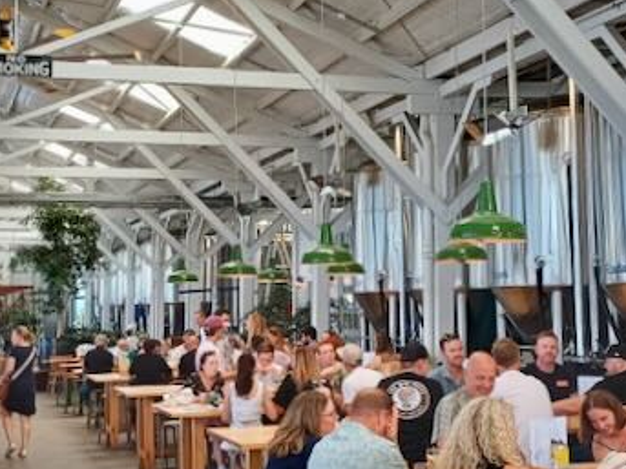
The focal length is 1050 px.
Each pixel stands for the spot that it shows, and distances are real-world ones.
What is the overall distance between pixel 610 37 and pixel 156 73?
512 cm

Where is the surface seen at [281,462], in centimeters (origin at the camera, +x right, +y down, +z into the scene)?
(-13, 96, 442)

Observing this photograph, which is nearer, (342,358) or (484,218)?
(484,218)

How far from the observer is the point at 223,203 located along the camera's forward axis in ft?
68.5

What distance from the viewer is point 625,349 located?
28.6 ft

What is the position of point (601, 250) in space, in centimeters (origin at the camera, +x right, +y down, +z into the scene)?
(235, 14, 872)

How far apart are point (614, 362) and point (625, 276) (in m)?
1.67

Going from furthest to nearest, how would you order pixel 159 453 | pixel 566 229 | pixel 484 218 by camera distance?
pixel 159 453 > pixel 566 229 > pixel 484 218

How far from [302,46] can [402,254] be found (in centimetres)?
274

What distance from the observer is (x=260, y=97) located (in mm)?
15293

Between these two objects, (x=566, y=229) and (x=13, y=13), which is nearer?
(x=566, y=229)

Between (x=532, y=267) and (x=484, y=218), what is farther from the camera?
(x=532, y=267)

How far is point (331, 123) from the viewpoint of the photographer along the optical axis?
47.9ft

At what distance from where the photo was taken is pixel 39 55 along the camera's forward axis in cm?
988

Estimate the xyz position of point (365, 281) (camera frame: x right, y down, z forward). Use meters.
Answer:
(0.66, 0.60, 13.32)

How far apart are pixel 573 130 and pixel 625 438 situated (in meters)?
4.37

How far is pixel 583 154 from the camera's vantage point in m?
9.20

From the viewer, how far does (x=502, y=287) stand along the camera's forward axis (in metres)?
9.99

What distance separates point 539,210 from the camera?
9.55m

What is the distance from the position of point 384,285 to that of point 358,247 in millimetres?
935

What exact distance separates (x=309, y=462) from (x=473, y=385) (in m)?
2.36

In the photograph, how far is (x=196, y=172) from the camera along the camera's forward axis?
60.0 ft

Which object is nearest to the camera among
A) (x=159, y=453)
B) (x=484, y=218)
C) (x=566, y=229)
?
(x=484, y=218)
